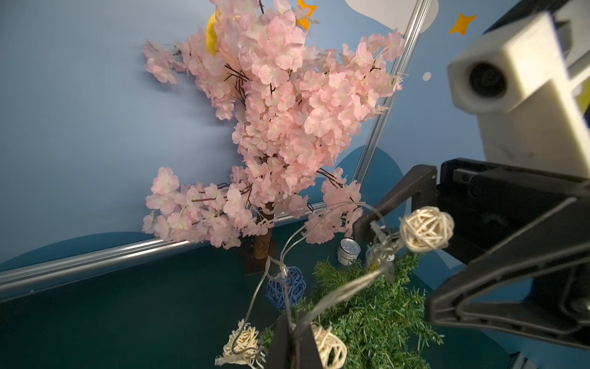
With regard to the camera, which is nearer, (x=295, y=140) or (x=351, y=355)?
(x=351, y=355)

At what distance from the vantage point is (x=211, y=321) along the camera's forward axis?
1.690ft

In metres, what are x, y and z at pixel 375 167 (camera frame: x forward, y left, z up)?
(0.889, -0.363, 0.125)

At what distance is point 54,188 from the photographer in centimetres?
42.2

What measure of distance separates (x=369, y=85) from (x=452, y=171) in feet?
0.884

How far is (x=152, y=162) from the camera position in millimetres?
487

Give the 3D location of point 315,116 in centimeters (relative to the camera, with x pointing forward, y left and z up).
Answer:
(34.5, -4.1, 12.8)

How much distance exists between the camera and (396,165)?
2.660 feet

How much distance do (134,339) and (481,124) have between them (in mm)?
662

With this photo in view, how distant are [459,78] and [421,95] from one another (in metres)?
0.743

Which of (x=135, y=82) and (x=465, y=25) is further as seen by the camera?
(x=465, y=25)

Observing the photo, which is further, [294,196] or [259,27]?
[294,196]

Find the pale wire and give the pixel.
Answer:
[335, 293]

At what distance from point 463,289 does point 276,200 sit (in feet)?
1.415

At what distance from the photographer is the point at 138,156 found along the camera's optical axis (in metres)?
0.467

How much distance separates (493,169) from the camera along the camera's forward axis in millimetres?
137

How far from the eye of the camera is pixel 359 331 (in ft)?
0.895

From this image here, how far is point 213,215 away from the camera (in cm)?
33.5
